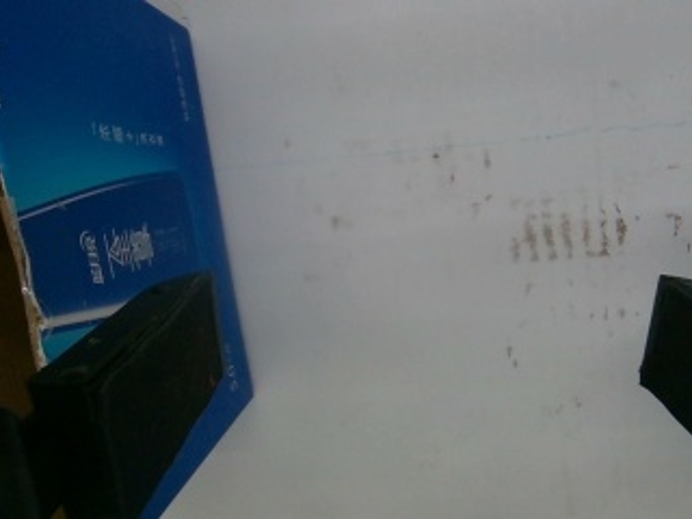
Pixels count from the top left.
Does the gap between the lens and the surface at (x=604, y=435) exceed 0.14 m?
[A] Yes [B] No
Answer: [A]
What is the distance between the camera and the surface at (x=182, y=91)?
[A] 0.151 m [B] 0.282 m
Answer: [B]
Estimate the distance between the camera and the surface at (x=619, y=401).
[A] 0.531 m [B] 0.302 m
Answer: [B]
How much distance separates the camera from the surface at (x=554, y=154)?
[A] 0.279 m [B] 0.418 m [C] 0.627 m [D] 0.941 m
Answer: [A]
